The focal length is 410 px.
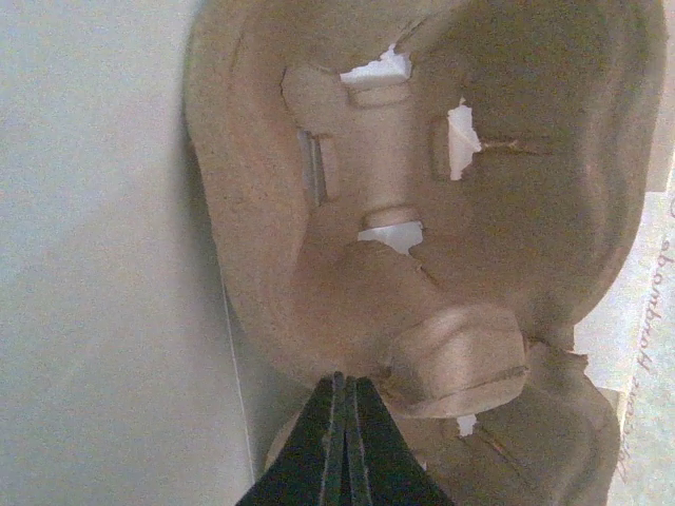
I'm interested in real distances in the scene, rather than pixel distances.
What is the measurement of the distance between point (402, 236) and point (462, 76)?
0.06 meters

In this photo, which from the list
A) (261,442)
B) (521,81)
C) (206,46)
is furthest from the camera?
(261,442)

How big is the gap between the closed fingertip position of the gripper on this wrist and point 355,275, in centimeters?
4.1

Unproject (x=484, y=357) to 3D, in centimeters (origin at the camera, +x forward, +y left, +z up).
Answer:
(11.0, -4.0, -2.8)

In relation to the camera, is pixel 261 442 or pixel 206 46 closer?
pixel 206 46

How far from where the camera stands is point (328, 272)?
130 mm

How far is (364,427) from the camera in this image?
0.07 m

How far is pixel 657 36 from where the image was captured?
0.10 meters

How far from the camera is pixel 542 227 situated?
12.7 centimetres

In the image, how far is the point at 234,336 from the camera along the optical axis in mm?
124

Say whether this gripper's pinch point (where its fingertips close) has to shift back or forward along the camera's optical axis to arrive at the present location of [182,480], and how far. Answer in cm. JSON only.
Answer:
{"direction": "forward", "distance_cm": 2.7}

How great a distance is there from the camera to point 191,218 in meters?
0.11

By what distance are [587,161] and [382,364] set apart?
0.260 feet

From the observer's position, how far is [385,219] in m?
0.14

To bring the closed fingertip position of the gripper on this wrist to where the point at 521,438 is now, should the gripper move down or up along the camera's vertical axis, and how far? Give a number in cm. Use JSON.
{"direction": "down", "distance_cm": 2.4}

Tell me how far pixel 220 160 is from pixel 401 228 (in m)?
0.07

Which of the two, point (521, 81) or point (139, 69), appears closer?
point (139, 69)

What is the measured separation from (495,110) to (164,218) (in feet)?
0.34

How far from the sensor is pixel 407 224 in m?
0.15

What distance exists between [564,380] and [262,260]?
0.10 metres

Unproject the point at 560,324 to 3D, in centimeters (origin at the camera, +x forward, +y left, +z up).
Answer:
(12.5, -6.9, -2.1)

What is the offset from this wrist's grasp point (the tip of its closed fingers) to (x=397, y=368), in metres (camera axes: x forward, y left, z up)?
(0.010, -0.014, 0.004)

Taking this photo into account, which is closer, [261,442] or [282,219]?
[282,219]

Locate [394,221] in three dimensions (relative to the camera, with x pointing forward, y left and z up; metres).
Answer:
(0.144, -0.021, 0.011)

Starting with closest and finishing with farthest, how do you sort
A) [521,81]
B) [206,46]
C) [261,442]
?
1. [206,46]
2. [521,81]
3. [261,442]

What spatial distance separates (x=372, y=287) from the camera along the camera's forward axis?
0.399ft
